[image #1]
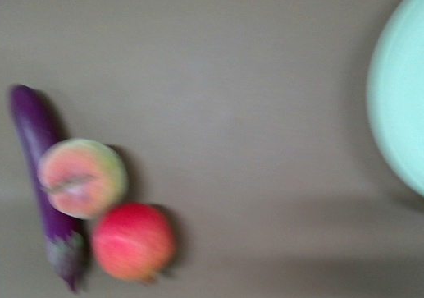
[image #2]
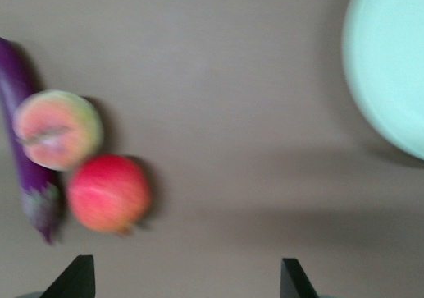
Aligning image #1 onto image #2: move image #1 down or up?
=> Up
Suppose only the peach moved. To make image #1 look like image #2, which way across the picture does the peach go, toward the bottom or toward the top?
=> Toward the top
